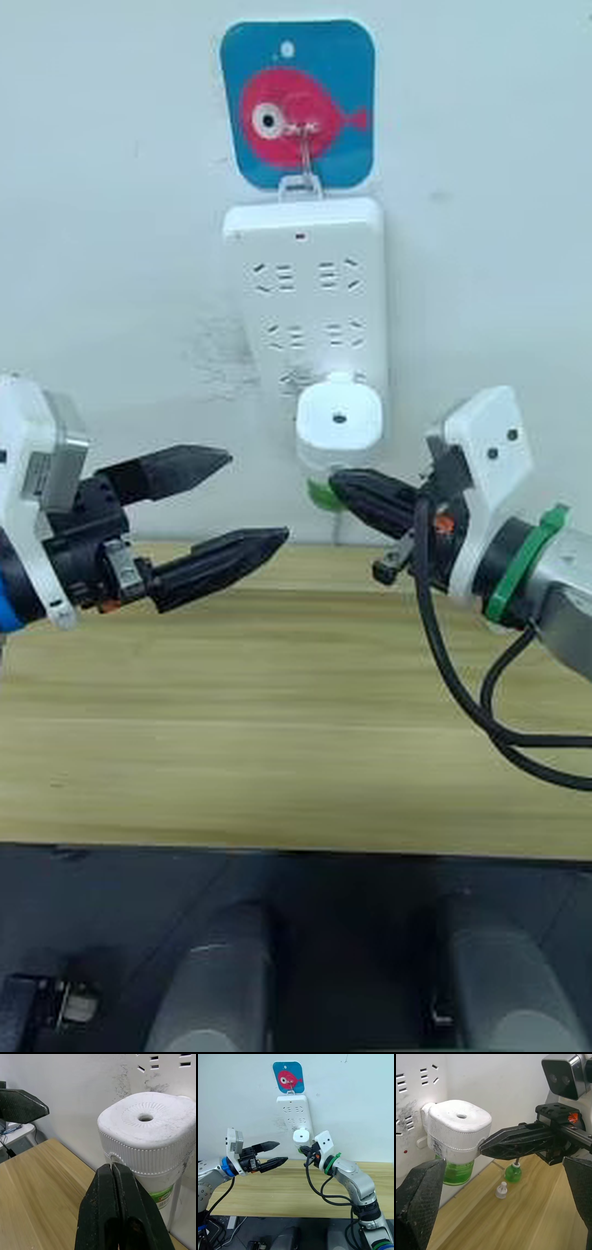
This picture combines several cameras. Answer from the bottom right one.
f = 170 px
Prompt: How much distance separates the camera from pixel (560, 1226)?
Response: 37.5 cm.

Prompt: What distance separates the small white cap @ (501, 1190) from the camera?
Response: 39.5 cm.

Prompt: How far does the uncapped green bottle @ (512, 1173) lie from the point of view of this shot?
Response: 43.3 cm.

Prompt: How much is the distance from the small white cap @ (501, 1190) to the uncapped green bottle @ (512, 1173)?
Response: 5.9 cm.

